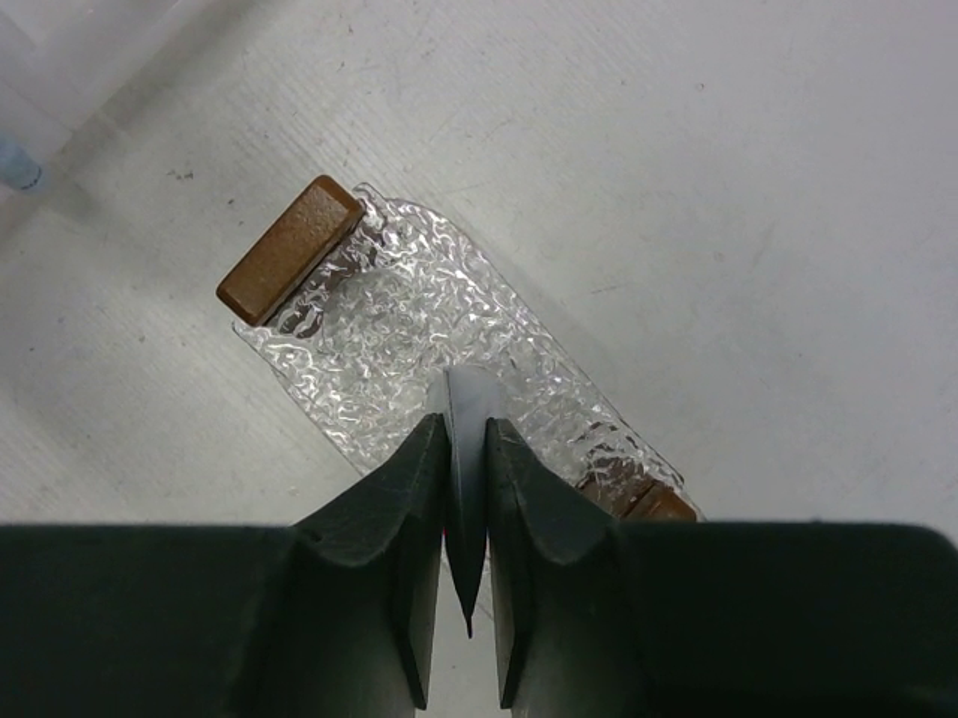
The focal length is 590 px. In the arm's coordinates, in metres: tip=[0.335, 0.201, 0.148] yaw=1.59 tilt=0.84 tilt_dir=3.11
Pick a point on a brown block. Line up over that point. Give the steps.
Brown block: at (324, 213)
Where the gripper would land: (452, 385)
Error right in the picture: about -0.047 m
Error up in the picture: about 0.068 m
Picture right, in the arm's axes = (cos(yaw), sin(yaw)) = (cos(1.59), sin(1.59)) = (-0.019, 1.000)
Picture up, in the arm's axes = (-sin(yaw), cos(yaw)) = (-1.000, -0.019)
Move = error right * picture right + error up * picture up = -0.047 * (-0.019, 1.000) + 0.068 * (-1.000, -0.019) = (-0.067, -0.048) m
Target = tip + move = (0.335, 0.201) + (-0.067, -0.048) = (0.268, 0.153) m
Distance to move = sqrt((-0.067)^2 + (-0.048)^2) = 0.082 m
Lined up before moving (within 0.02 m)? 0.082 >= 0.02, so no
